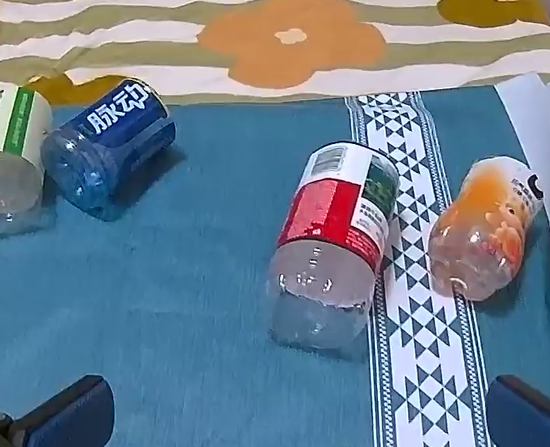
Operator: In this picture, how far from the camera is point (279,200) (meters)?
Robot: 0.425
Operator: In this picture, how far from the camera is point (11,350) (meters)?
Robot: 0.344
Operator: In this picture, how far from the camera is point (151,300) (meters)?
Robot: 0.370
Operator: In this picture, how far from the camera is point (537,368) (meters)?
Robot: 0.327
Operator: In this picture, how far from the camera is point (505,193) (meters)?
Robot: 0.350
